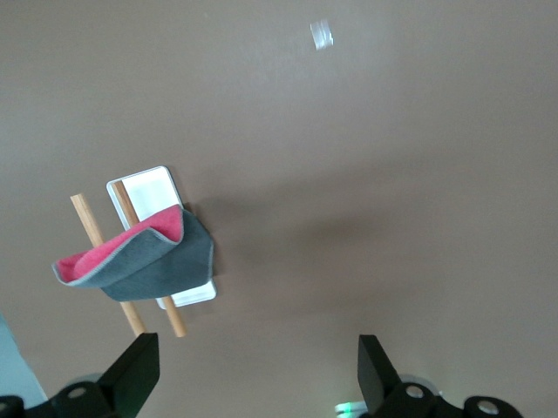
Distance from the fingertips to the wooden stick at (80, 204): 349mm.
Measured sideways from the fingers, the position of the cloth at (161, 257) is 155mm left.
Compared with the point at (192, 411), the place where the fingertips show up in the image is higher.
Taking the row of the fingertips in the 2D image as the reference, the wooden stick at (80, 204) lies above it.
